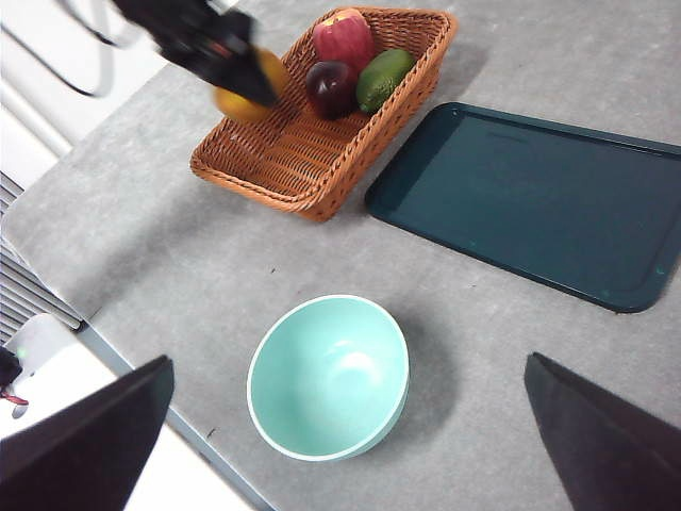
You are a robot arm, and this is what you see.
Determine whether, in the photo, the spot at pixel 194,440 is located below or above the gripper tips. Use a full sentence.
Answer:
The spot at pixel 194,440 appears below the gripper tips in the photo.
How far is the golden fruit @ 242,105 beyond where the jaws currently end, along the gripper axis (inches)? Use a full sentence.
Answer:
Only counting the approach direction, the golden fruit @ 242,105 is forward of the fingertip plane by 14.9 inches.
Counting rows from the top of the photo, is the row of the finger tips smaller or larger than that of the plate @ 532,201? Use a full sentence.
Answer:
The row number is larger for the finger tips.
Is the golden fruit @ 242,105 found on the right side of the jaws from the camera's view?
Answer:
Nope
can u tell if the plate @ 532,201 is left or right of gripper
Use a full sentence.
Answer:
To grasp the plate @ 532,201, the jaws have to slide right.
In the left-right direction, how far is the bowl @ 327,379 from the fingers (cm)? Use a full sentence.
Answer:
Lining my fingers up with the bowl @ 327,379 takes a sideways move of 1.8 centimeters to the left.
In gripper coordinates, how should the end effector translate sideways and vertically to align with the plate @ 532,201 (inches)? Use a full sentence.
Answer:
The sideways and vertical offset from the gripper's axis to the plate @ 532,201 is 6.3 inches to the right and 1.5 inches down.
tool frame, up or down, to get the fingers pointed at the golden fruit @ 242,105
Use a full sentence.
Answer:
For pointing at the golden fruit @ 242,105, the required vertical shift in the end effector's frame is up.
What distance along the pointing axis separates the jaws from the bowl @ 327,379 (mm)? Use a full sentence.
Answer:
In the gripper's forward direction, the gap from the tips to the bowl @ 327,379 measures 219 millimeters.
